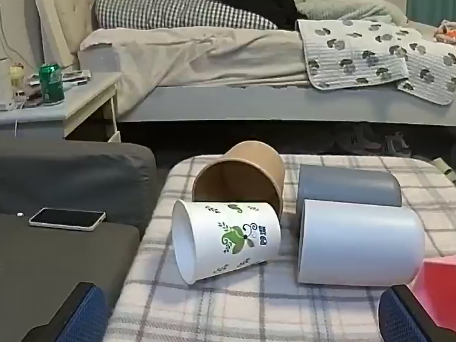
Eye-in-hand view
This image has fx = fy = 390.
### Checking: how far is the brown paper cup at (x=250, y=172) from my camera right now in metres?
0.373 metres

### Let me know whether the white cup at (x=215, y=237) exceeds 0.11 metres in width.
No

### Of the phone and the white cup at (x=215, y=237), which lies nearer to the camera?
The white cup

### Along whichever side is longest, how long is the white cup at (x=215, y=237) in metres?
0.096 metres

### How far is the phone at (x=49, y=217) from the white cup at (x=215, y=237) in metres?
0.603 metres

